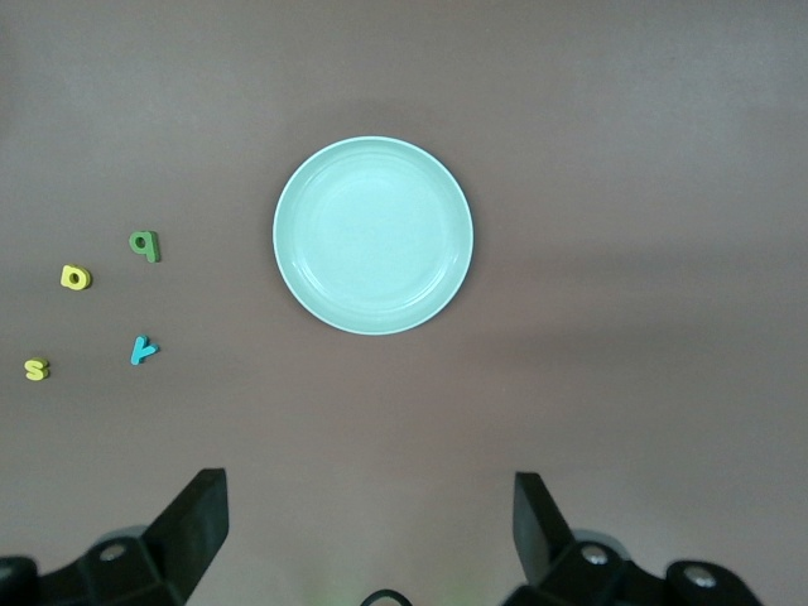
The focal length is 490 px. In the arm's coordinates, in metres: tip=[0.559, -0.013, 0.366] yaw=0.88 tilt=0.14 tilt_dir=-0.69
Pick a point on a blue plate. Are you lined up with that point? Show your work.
Blue plate: at (374, 234)
Where the gripper would land: (393, 274)
Gap right in the picture ≈ -0.019 m
Gap up in the picture ≈ 0.042 m
Picture right, in the arm's axes = (cos(yaw), sin(yaw)) = (cos(0.88), sin(0.88)) = (0.637, 0.771)
Picture up, in the arm's axes = (-sin(yaw), cos(yaw)) = (-0.771, 0.637)
Move = gap right · picture right + gap up · picture up = -0.019 · (0.637, 0.771) + 0.042 · (-0.771, 0.637) = (-0.044, 0.012) m
Target = tip + move = (0.559, -0.013) + (-0.044, 0.012) = (0.515, -0.001) m
Length of the move = √((-0.044)² + 0.012²) = 0.046 m
Lined up (within 0.02 m)? 0.046 ≥ 0.02, so no
